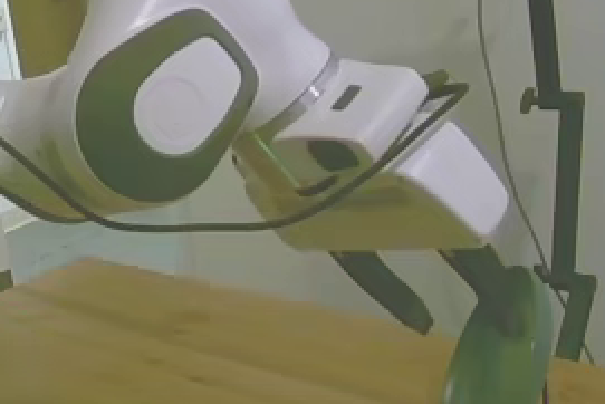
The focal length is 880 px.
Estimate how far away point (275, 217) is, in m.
0.64
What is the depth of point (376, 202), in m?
0.53
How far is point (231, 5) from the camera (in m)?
0.49
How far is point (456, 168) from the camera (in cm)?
48.3
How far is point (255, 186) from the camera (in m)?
0.62
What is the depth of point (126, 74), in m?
0.44
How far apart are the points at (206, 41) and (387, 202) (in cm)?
15.0
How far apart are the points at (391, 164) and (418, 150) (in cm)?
1.7
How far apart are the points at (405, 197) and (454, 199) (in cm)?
3.6
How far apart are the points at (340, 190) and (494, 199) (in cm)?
9.9
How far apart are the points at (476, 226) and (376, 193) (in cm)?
6.7
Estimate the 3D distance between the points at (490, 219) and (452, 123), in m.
0.06
